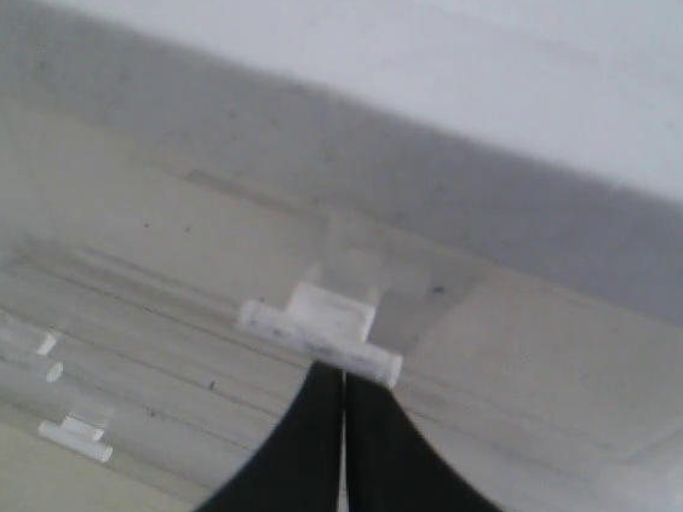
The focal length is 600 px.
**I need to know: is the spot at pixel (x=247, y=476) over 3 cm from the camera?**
yes

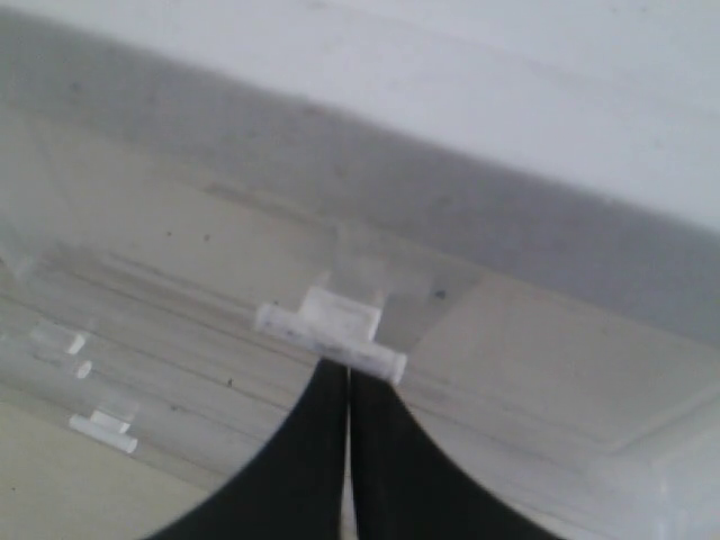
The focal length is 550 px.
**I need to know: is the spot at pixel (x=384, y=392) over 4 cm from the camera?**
yes

